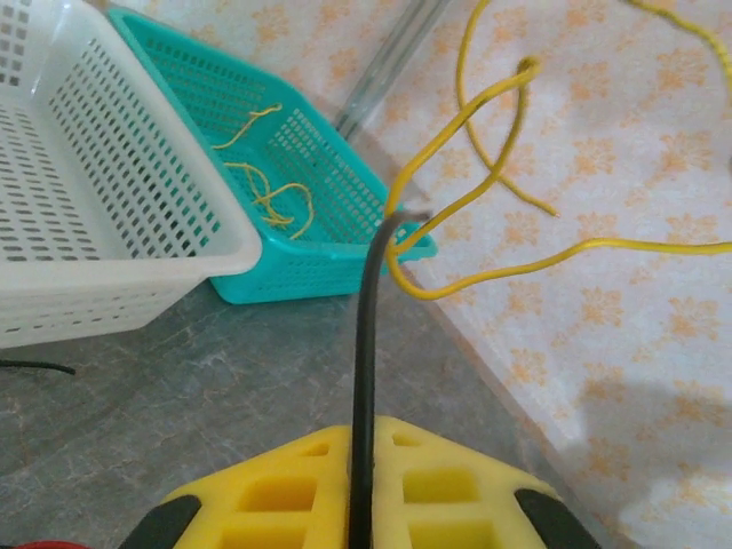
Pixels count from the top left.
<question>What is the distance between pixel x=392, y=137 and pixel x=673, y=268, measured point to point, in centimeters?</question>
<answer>roughly 43.5 centimeters</answer>
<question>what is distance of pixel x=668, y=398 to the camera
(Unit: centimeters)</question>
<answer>Depth: 51.7 centimeters.</answer>
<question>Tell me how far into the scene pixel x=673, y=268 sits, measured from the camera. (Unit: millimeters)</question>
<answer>The depth is 513 millimeters.</answer>
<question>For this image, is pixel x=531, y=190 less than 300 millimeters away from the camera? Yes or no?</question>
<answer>No.</answer>
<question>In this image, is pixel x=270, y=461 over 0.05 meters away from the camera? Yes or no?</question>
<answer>Yes.</answer>
